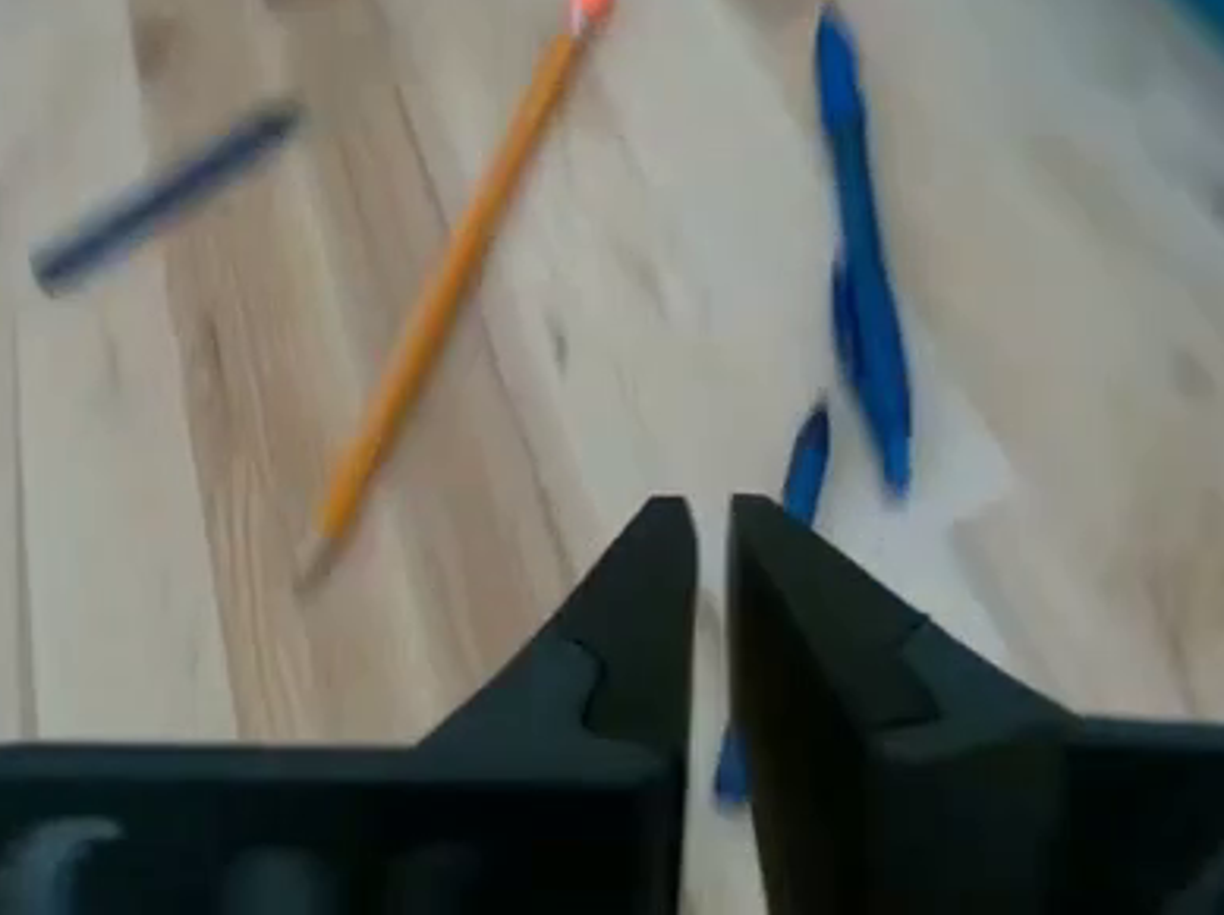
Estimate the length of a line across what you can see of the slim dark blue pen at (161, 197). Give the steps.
Actual size: about 8.6 cm
Edge pixels: (38, 276), (298, 111)
Size in pixels = sqrt((298 - 38)^2 + (276 - 111)^2) = 308 px
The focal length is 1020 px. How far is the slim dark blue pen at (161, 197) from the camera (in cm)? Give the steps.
Distance from the camera = focal length * actual size / size in pixels = 1020 * 8.6 / 308 = 28.5 cm
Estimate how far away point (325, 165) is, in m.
0.288
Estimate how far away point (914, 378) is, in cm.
23.0
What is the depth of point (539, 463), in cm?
23.3
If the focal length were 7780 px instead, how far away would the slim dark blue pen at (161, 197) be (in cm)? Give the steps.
Distance from the camera = focal length * actual size / size in pixels = 7780 * 8.6 / 308 = 217.2 cm
